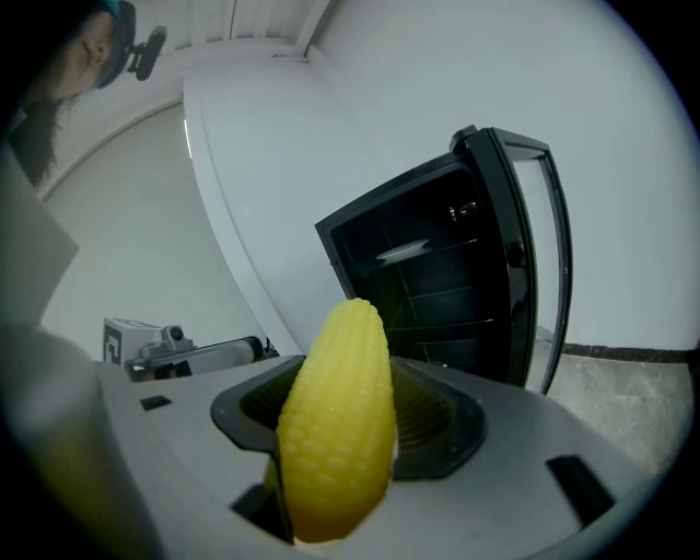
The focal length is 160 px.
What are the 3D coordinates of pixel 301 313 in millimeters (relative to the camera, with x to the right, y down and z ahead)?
(-239, 174, 768)

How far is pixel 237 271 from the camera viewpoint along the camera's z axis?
643mm

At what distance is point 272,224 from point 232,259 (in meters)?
0.241

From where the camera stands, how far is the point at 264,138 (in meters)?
0.662

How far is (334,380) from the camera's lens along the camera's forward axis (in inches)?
2.87

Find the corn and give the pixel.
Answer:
(334, 427)

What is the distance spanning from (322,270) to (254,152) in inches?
28.00

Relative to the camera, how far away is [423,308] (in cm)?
67.8

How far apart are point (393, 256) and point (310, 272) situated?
0.443 m

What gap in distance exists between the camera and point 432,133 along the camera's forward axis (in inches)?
23.96

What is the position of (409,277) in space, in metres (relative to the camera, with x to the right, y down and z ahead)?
(0.242, 0.000, 0.658)

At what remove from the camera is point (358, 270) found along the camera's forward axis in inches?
17.84

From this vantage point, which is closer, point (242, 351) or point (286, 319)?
point (242, 351)

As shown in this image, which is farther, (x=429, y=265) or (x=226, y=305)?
(x=226, y=305)

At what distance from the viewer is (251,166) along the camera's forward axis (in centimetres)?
64.8

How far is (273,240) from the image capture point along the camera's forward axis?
2.331ft

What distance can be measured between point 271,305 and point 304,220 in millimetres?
434

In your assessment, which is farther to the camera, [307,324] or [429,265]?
[307,324]
